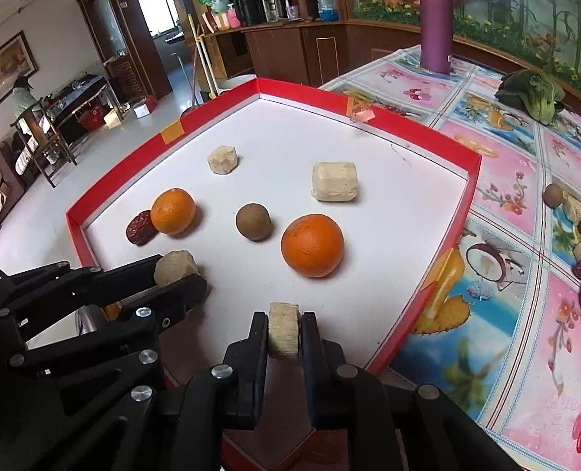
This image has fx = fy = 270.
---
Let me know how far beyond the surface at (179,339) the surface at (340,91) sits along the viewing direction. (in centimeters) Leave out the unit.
17.0
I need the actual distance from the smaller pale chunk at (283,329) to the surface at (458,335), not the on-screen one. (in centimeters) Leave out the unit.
10.0
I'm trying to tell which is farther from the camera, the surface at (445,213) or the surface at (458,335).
surface at (445,213)
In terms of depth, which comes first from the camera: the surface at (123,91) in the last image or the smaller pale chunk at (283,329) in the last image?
smaller pale chunk at (283,329) in the last image
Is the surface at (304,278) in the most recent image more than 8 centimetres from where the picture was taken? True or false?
true
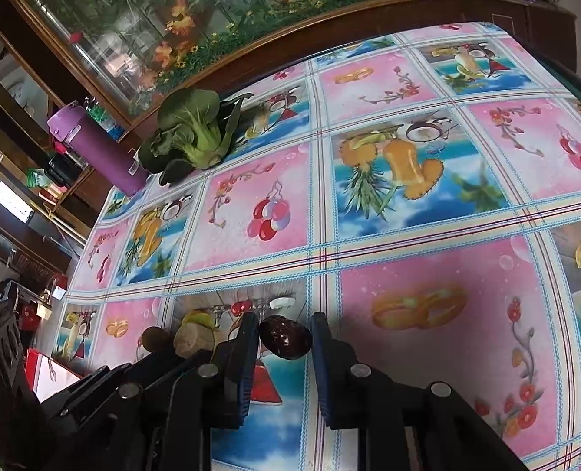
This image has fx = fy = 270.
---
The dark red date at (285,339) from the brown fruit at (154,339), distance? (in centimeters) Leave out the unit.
13.1
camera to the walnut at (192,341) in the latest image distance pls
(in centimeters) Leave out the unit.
16.9
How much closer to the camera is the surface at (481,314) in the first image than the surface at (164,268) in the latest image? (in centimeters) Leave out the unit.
12.4
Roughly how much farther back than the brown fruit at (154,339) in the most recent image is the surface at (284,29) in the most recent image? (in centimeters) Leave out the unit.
65.7
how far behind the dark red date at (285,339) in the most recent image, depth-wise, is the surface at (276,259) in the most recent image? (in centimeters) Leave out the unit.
7.9
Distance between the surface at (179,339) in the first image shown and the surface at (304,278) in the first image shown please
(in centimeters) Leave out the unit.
8.0
